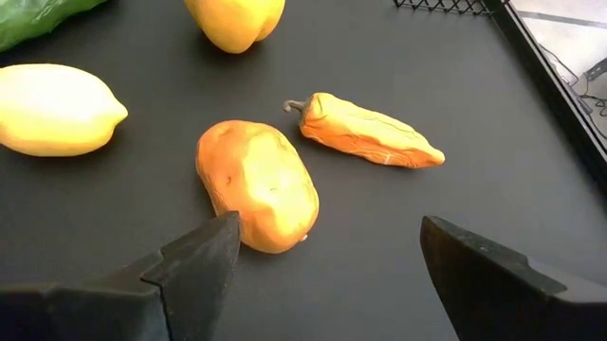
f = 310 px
Sanity check: how long is the long orange pepper @ (368, 128) really?
Options: 13.9 centimetres | 6.9 centimetres
13.9 centimetres
Looking at the picture, what's the actual width of the long orange pepper @ (368, 128)?
Options: 3.8 centimetres | 7.8 centimetres
3.8 centimetres
Compute the depth of the long orange pepper @ (368, 128) in camera coordinates.
Options: 40.4 centimetres | 24.1 centimetres
24.1 centimetres
